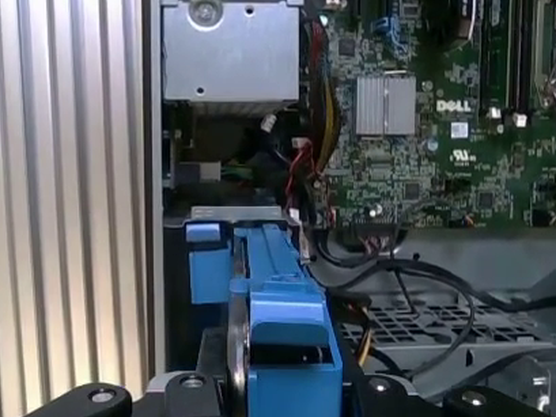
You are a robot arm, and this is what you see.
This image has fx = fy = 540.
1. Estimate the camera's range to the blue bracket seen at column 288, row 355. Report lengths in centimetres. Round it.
Approximately 12 centimetres
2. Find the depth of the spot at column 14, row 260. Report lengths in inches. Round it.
Approximately 16 inches
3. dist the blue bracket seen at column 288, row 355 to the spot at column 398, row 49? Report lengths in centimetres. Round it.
Approximately 33 centimetres
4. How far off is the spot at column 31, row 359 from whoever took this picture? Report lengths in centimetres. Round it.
Approximately 42 centimetres
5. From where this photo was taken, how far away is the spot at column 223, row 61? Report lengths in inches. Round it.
Approximately 10 inches
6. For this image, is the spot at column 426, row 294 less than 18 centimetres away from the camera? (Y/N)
N
